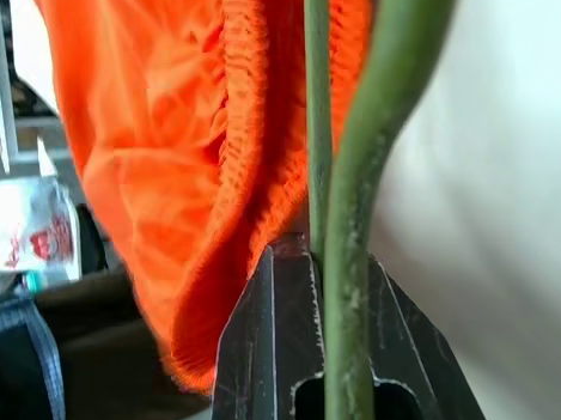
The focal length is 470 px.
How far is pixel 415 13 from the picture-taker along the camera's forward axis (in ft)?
0.242

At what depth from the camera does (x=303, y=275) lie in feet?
0.233

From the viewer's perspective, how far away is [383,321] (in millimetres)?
66

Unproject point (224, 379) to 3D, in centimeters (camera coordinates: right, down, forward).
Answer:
(-0.7, 2.3, 6.2)

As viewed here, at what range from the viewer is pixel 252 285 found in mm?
74

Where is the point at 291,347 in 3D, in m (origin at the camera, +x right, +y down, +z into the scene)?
(0.001, 0.018, 0.061)

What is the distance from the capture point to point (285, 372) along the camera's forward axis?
2.28 inches

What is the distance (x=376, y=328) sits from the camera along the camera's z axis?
0.213ft

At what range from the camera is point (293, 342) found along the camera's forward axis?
0.202 ft

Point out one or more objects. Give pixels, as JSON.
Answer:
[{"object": "green wire", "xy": [353, 235]}]

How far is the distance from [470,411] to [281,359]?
0.080 ft

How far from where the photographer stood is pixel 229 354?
0.215 feet

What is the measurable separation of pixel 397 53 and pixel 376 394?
5.1 cm
